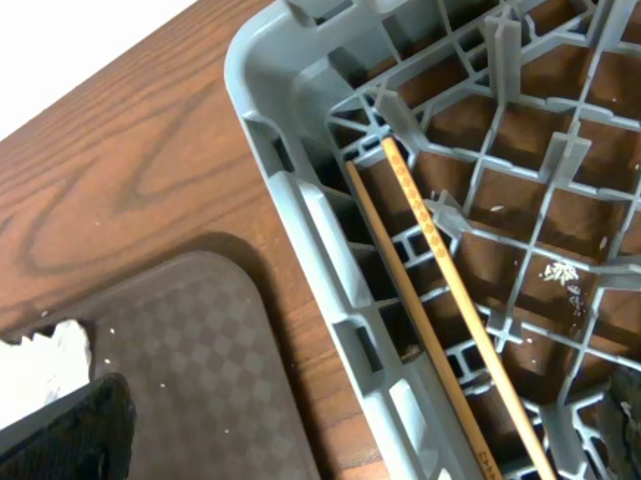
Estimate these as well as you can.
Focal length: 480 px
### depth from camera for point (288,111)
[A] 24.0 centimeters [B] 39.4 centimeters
A

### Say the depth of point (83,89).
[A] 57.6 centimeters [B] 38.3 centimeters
B

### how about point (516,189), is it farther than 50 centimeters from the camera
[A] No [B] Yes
A

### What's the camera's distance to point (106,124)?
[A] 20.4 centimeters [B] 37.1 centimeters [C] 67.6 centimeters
B

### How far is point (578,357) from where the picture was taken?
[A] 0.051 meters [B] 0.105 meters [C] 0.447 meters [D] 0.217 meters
D

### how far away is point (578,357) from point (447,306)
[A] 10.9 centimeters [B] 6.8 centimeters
B

